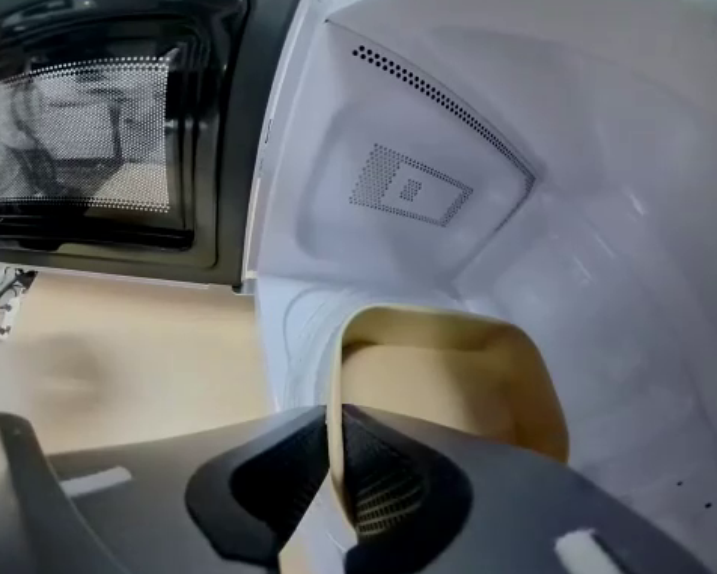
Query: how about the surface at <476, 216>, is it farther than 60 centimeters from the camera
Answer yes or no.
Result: no
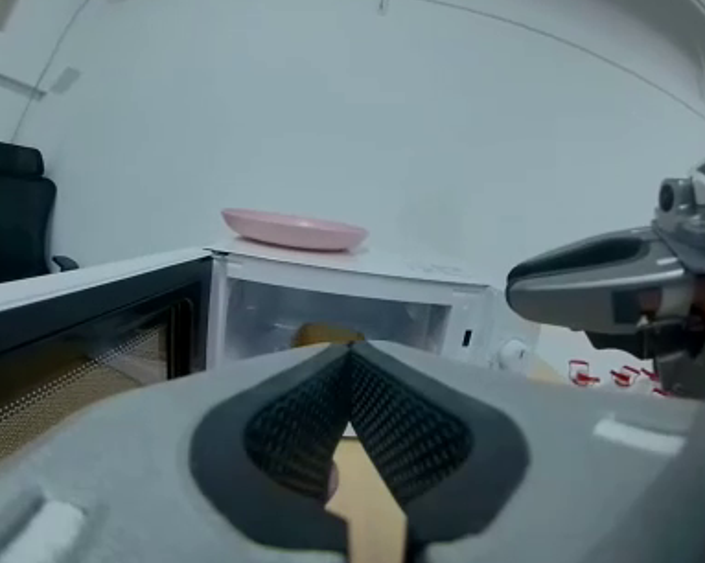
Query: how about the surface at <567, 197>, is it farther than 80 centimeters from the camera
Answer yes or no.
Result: yes
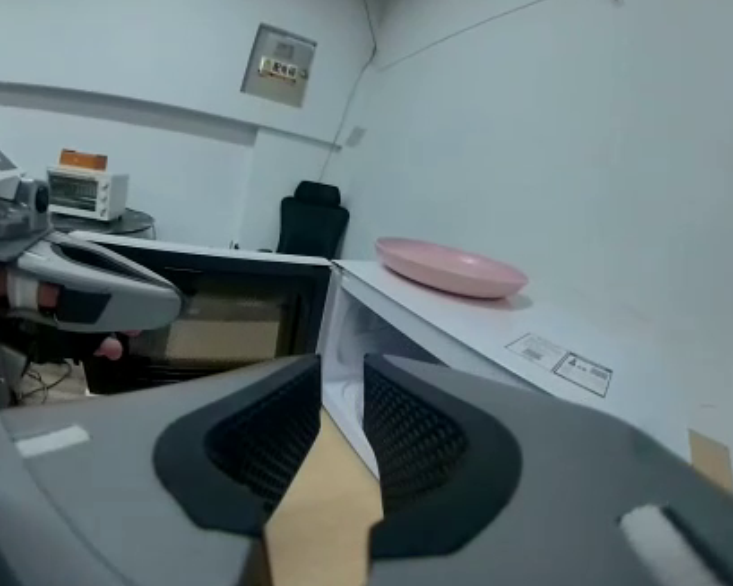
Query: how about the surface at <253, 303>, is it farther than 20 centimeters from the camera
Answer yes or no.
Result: yes
